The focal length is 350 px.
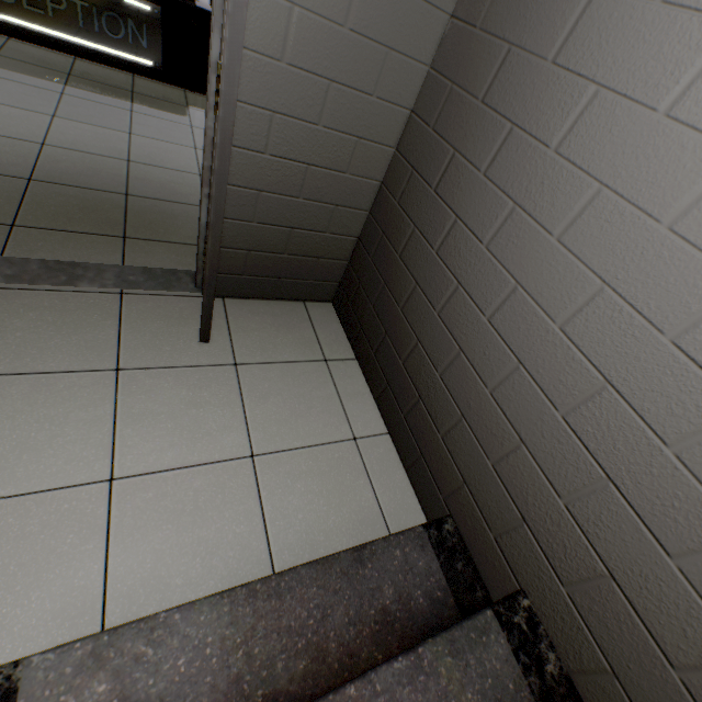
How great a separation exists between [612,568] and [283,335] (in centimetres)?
169

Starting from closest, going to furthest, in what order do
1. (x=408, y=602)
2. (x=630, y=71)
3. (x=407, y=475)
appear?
1. (x=630, y=71)
2. (x=408, y=602)
3. (x=407, y=475)

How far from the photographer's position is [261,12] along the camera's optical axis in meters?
1.19

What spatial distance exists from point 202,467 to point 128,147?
109 inches

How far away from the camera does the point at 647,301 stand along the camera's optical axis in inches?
33.4

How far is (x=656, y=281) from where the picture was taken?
832 mm

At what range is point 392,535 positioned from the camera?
131cm

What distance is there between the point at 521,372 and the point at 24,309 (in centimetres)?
208

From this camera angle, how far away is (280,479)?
4.84 ft

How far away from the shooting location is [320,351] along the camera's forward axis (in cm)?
205

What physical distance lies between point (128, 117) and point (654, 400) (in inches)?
164

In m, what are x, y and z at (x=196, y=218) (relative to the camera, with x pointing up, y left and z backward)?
(0.93, 1.09, -2.48)

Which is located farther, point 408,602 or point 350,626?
point 408,602

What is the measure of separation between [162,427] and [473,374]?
1.26m

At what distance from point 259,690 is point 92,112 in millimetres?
4033

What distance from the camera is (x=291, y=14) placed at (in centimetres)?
122

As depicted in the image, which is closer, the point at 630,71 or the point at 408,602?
the point at 630,71

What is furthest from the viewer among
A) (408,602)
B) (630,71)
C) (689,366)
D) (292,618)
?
(408,602)

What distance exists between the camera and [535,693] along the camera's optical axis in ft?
3.20

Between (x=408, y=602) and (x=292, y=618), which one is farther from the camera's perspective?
(x=408, y=602)

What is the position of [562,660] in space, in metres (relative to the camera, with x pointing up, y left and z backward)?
(-0.93, -0.64, -1.06)

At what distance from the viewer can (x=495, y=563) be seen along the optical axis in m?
1.26

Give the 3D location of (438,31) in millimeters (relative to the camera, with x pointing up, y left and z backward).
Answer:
(1275, -348, -1399)
